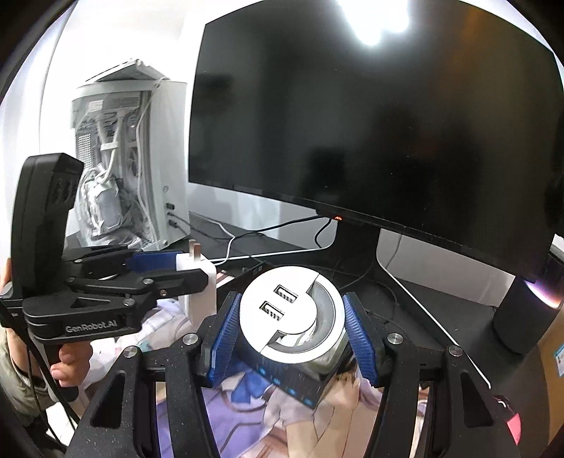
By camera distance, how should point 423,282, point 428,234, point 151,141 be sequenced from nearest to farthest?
point 428,234
point 151,141
point 423,282

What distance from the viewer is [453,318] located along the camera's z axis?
31.3cm

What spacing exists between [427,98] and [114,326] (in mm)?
319

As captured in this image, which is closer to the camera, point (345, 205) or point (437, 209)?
point (437, 209)

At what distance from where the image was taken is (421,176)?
196 mm

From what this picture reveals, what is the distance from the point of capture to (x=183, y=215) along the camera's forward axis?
493mm

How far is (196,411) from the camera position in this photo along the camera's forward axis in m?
0.043

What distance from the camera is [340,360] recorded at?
180 millimetres

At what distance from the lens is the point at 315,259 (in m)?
0.463

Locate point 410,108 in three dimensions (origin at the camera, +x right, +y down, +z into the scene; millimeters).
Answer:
(126, -144, 171)

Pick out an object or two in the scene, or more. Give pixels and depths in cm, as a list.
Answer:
- round USB hub (290, 321): 10.9 cm
- printed desk mat (254, 415): 17.8 cm

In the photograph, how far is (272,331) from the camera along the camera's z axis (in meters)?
0.105

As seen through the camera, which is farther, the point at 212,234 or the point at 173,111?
the point at 212,234

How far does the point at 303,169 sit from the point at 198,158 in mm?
215

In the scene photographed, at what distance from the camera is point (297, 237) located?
71.6cm

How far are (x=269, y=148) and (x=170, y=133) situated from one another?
0.285m

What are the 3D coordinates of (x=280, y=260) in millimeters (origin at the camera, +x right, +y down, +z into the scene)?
(-24, 33, 451)

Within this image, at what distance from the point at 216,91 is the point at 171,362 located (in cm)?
37.6
